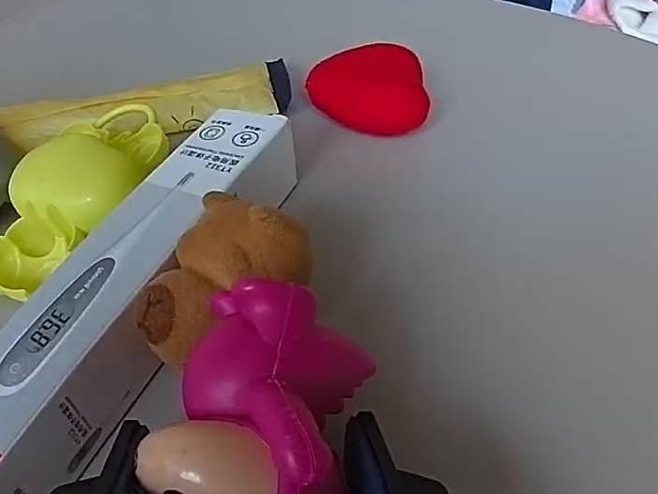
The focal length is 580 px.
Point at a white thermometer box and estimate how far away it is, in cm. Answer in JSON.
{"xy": [61, 373], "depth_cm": 12.3}
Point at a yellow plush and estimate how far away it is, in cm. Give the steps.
Position in the image: (234, 241)
Edges: (135, 320), (290, 217)
Apparent span = √((290 - 135)² + (320 - 217)²) = 186 px
Physical span ≈ 4.2 cm
Distance from the camera = focal length × physical span / apparent span = 580 × 4.2 / 186 = 13.1 cm
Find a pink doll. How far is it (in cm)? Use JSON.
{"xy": [249, 487], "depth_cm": 9.0}
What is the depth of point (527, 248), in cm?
16.1
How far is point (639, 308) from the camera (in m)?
0.14
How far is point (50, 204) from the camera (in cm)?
16.9
